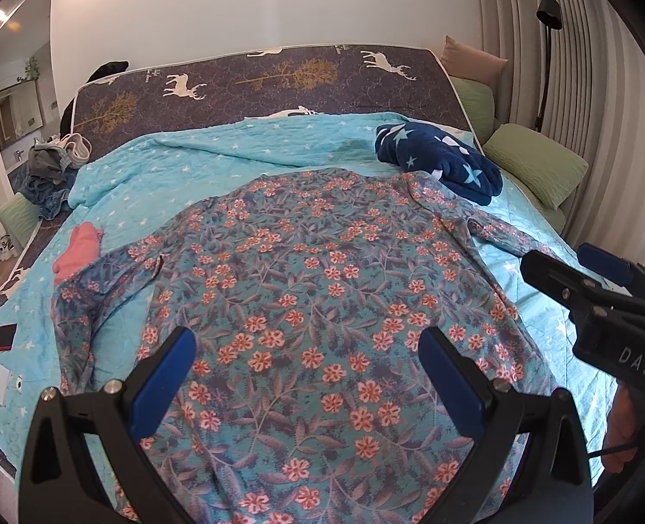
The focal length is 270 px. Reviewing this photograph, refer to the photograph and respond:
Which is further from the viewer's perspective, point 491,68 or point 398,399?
point 491,68

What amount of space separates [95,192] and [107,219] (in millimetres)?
277

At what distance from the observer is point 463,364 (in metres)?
0.078

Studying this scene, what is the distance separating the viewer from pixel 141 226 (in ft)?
1.510

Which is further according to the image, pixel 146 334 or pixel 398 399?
pixel 146 334

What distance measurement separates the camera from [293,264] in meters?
0.300

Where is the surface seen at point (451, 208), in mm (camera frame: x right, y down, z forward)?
(222, -91, 412)

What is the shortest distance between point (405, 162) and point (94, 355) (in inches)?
23.80

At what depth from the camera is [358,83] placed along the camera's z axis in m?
0.951

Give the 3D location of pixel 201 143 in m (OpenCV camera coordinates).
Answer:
(-0.404, -0.401, 0.767)

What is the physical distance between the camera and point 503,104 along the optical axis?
41.75 inches

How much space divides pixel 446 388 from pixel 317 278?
0.213m

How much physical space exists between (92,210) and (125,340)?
0.703m

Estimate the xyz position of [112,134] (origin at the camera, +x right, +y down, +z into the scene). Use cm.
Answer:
(-94.6, -58.3, 81.8)

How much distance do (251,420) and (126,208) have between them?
0.661 meters

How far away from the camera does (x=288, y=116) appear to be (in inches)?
34.06

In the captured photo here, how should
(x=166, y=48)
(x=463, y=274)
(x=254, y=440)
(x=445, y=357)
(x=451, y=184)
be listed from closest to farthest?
1. (x=445, y=357)
2. (x=254, y=440)
3. (x=463, y=274)
4. (x=451, y=184)
5. (x=166, y=48)

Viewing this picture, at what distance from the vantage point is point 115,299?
0.891 feet

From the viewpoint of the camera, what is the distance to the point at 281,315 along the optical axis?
0.246 m

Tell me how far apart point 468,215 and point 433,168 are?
0.107 meters

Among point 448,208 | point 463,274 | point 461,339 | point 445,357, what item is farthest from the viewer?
point 448,208

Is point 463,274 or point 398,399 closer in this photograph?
point 398,399

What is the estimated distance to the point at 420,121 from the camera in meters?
0.907
